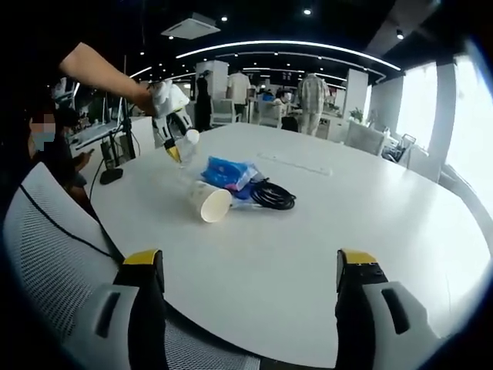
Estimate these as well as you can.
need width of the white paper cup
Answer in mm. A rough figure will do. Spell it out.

eighty-six millimetres

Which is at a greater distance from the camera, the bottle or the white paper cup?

the bottle

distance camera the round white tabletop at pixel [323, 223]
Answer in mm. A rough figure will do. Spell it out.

three hundred thirty-three millimetres

